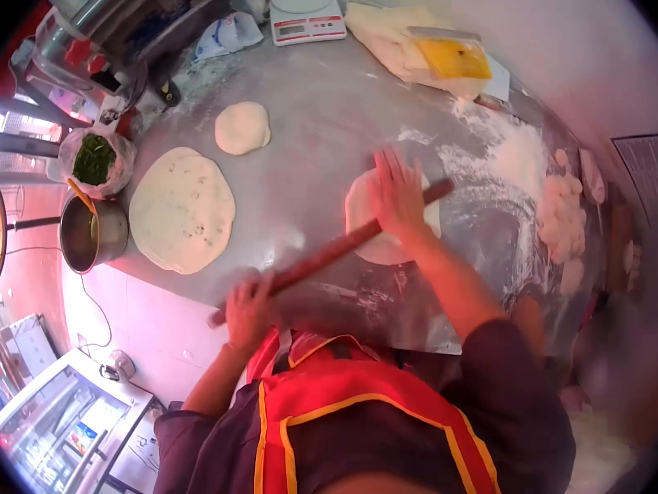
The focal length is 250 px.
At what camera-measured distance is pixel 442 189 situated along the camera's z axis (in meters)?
0.460

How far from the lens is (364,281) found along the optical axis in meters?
0.484

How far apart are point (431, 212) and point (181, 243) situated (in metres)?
0.492

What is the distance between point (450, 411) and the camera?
194 millimetres

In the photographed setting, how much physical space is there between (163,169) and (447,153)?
1.910 feet

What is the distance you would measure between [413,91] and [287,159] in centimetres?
30.7

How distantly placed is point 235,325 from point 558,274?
0.902 metres

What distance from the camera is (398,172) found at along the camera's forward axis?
0.408 meters

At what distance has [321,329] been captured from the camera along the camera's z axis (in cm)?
50.9

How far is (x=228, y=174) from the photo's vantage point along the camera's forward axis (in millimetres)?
423

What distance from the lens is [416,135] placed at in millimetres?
453

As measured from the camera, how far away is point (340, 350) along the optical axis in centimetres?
45.1

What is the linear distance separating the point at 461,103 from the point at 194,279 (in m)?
0.687

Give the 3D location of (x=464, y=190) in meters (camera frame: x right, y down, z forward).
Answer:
(0.292, -0.123, 0.482)

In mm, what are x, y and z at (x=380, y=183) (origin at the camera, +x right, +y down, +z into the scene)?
(87, -108, 414)

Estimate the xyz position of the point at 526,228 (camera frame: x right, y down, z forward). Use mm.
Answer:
(520, -52, 517)

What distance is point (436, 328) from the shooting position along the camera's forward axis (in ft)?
1.747
